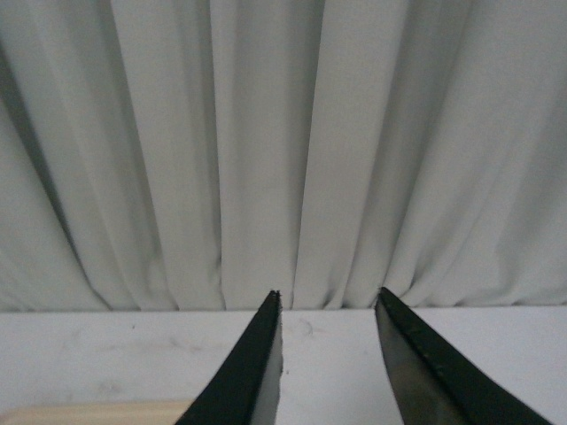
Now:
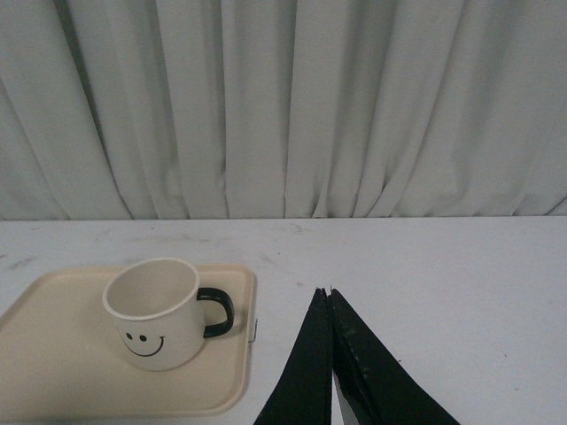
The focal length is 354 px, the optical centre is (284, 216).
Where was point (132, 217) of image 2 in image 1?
[110, 308]
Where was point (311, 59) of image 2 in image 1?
[333, 152]
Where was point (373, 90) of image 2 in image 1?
[408, 180]
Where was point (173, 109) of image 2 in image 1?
[154, 205]
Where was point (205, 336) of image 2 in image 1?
out of view
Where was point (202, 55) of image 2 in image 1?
[190, 146]
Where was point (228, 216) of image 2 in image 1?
[224, 308]
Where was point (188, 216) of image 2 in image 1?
[176, 307]
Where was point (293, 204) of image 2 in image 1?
[303, 298]
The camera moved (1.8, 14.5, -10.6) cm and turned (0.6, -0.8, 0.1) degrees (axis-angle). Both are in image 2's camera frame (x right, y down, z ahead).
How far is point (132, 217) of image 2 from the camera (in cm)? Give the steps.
Same point in image 1: (110, 308)
Lens distortion: small
Corrected for the turn = (110, 308) rotated by (-0.6, 0.8, -0.1) degrees = (116, 312)
Shift in y = 312 - 217 = 95 px
Pixels from centre = 312 - 216 = 96 px
Depth = (focal length · move down - pixels from centre · move ahead) / shift = (354 · 14.5 - 96 · (-10.6)) / 95 = (5133 - (-1017.6)) / 95 = 6150.6 / 95 = 64.7 cm
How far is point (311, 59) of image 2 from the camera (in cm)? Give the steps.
Same point in image 1: (333, 152)
Lens distortion: small
Corrected for the turn = (333, 152) rotated by (-0.6, 0.8, -0.1) degrees = (338, 156)
Shift in y = 156 - 59 = 97 px
Pixels from centre = 156 - 216 = -60 px
Depth = (focal length · move down - pixels from centre · move ahead) / shift = (354 · 14.5 - (-60) · (-10.6)) / 97 = (5133 - 636) / 97 = 4497 / 97 = 46.4 cm
